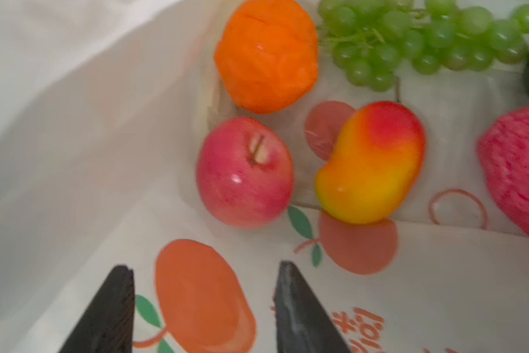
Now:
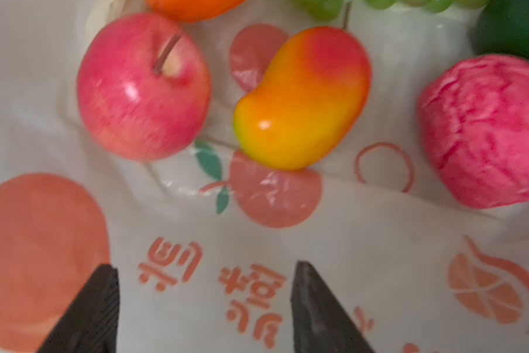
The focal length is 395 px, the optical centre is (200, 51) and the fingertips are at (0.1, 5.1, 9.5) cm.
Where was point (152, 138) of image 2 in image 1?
[256, 211]
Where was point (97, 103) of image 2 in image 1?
[214, 191]
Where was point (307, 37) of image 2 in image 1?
[364, 115]
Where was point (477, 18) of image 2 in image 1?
[523, 69]
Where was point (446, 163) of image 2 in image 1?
[505, 204]
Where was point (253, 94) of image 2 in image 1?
[327, 166]
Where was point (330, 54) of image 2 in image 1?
[385, 128]
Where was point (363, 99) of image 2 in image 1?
[420, 158]
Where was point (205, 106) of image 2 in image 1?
[291, 182]
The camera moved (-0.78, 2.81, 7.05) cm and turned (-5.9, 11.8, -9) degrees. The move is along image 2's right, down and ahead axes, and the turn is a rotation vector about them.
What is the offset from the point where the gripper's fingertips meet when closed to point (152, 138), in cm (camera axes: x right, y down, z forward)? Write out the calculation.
In image 1: (256, 211)
Lens distortion: small, but non-square pixels can throw off triangulation
Estimated depth ≈ 16.2 cm
Right of the camera ≈ -2.0 cm
Down from the camera ≈ 3.3 cm
Offset = (right, down, depth) - fingertips = (-2.0, 3.3, 16.2) - (0.1, 5.1, 9.5) = (-2.1, -1.8, 6.7) cm
Would the fingertips close on that exact spot? no
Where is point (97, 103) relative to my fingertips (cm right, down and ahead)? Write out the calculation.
In image 1: (214, 191)
Lens distortion: small, but non-square pixels can throw off triangulation
Estimated depth ≈ 16.1 cm
Right of the camera = (x - centre x) · depth / focal length = (97 - 200) · 16.1 / 395 = -4.2 cm
Down from the camera = (y - centre y) · depth / focal length = (103 - 51) · 16.1 / 395 = 2.1 cm
Offset = (right, down, depth) - fingertips = (-4.2, 2.1, 16.1) - (0.1, 5.1, 9.5) = (-4.3, -3.0, 6.6) cm
Would the fingertips close on that exact spot? no
